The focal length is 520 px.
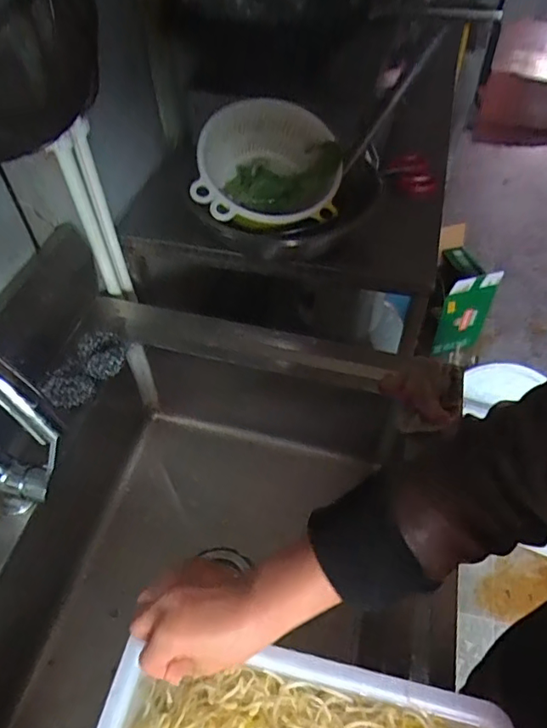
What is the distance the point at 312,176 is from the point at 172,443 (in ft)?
1.567

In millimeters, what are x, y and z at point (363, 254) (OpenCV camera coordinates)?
(124, -152, 720)

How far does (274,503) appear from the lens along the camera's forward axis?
0.816 metres

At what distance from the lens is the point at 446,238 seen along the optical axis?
64.83 inches

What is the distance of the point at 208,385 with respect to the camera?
802 millimetres

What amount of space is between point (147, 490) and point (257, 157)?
1.790 ft

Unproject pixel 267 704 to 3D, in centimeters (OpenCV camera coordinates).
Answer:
(-0.5, 27.7, 42.5)

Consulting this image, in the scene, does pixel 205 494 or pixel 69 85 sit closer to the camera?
pixel 69 85

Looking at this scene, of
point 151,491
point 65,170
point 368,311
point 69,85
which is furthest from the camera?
point 368,311

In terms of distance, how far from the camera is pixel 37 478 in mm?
549

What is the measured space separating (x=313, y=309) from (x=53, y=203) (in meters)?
0.509

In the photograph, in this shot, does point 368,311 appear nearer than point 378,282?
No

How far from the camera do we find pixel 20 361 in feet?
2.050

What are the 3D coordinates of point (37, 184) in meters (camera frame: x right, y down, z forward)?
(-0.285, -0.218, 0.632)

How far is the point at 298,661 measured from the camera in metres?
0.424

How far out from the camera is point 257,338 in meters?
0.752

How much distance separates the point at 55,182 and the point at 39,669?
607 mm

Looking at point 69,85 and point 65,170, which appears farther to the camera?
point 65,170

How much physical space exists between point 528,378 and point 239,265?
688 mm

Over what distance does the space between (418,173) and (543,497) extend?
725 mm

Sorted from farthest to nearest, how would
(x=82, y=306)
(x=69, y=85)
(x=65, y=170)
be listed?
(x=82, y=306)
(x=65, y=170)
(x=69, y=85)

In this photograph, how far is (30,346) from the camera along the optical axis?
25.29 inches

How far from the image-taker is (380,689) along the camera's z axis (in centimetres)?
41.8
